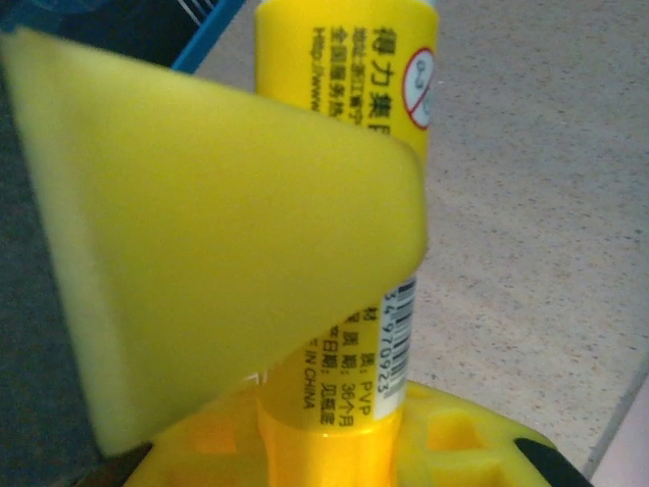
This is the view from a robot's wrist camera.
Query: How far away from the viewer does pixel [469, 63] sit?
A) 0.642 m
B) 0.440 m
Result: B
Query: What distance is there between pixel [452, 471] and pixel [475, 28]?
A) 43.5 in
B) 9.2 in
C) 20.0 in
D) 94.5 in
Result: C
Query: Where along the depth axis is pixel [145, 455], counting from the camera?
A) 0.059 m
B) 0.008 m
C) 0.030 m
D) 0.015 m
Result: A
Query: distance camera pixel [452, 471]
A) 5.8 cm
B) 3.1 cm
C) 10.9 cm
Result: A
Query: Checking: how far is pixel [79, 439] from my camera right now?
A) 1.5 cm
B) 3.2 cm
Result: B
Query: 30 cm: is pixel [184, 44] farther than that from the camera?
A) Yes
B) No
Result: A
